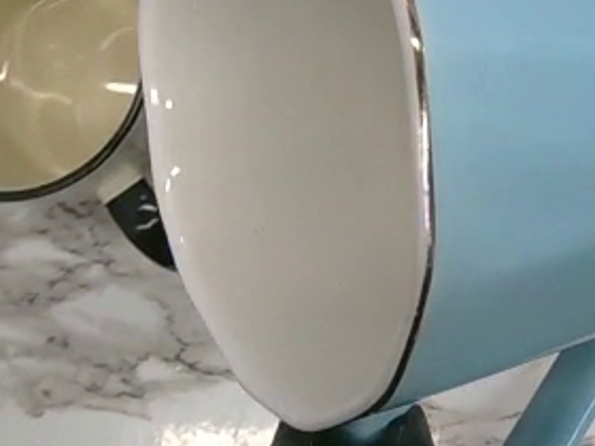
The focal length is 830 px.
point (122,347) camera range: 32.9cm
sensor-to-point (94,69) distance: 32.4cm
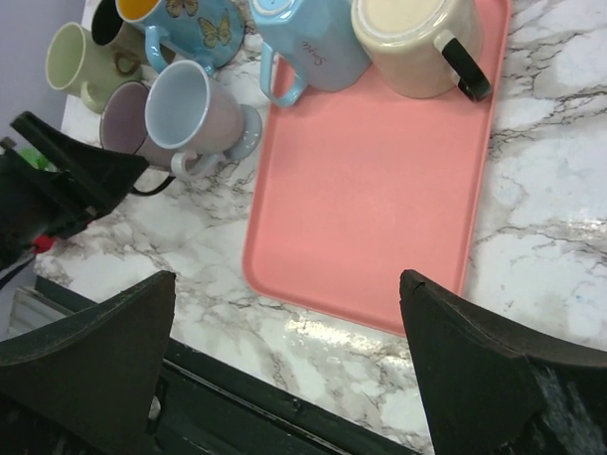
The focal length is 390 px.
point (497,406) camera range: 7.4cm
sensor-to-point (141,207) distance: 52.3cm
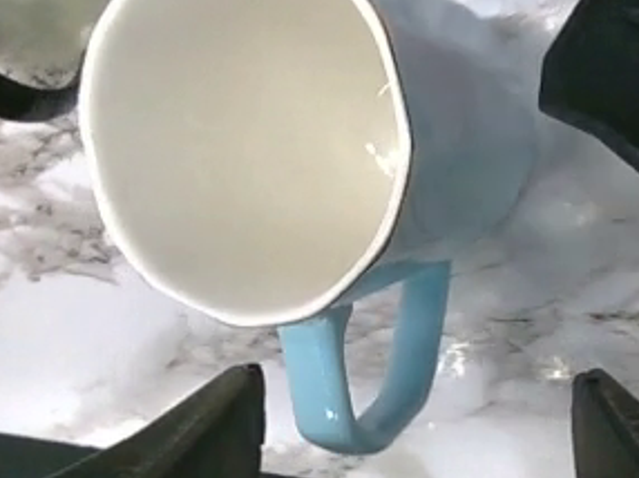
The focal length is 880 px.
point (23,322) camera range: 39.4cm
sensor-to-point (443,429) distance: 29.2cm
